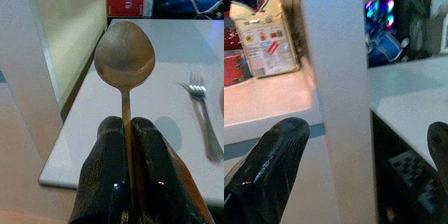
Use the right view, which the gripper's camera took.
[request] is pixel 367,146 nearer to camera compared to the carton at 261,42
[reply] yep
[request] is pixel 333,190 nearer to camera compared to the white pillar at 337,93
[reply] nope
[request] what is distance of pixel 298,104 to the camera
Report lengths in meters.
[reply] 0.352m
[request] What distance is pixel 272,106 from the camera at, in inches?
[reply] 14.2in
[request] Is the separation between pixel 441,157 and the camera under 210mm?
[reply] yep
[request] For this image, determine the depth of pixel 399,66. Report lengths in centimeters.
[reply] 85.5cm
